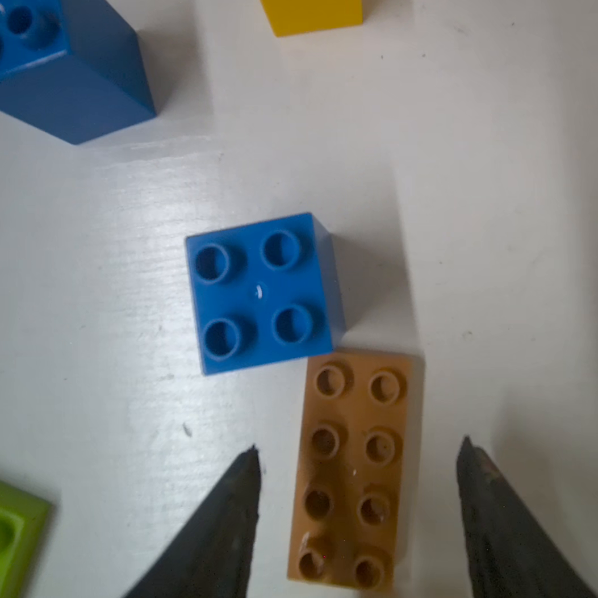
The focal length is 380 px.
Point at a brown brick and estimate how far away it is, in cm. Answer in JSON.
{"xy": [351, 513], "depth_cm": 11.0}
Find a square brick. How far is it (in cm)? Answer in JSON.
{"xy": [262, 293], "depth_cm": 9.3}
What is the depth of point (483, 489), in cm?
8.6
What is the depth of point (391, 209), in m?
0.129
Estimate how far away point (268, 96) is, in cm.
13.2
